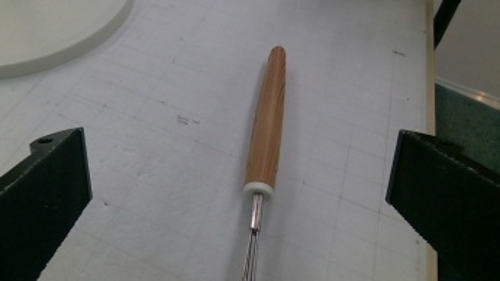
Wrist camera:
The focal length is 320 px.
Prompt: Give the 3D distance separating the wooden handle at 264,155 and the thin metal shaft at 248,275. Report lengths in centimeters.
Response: 6.5 cm

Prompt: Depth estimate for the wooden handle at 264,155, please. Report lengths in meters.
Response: 0.181 m

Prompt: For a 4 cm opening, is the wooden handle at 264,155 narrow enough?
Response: Yes

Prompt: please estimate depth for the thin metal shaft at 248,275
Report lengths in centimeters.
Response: 16.6 cm

